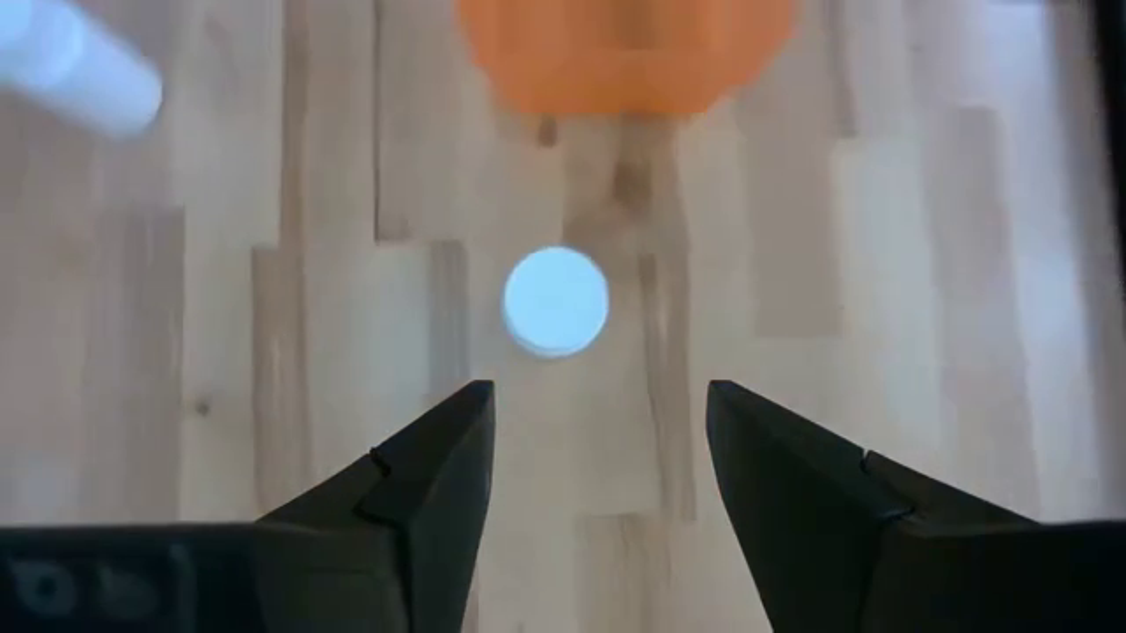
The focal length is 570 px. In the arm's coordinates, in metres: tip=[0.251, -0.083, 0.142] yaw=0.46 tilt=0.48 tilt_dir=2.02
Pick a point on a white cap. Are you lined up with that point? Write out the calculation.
White cap: pixel (556, 291)
Going straight down, the gripper lands at: (580, 396)
Error right in the picture ≈ -0.011 m
Error up in the picture ≈ 0.038 m
Picture right, in the arm's axes = (cos(yaw), sin(yaw)) = (cos(0.46), sin(0.46)) = (0.896, 0.444)
Picture up, in the arm's axes = (-sin(yaw), cos(yaw)) = (-0.444, 0.896)
Move = error right × picture right + error up × picture up = -0.011 × (0.896, 0.444) + 0.038 × (-0.444, 0.896) = (-0.027, 0.029) m
Goal = tip + move = (0.251, -0.083) + (-0.027, 0.029) = (0.224, -0.054) m
Length of the move = √((-0.027)² + 0.029²) = 0.040 m
Lined up (within 0.02 m)? 0.040 ≥ 0.02, so no
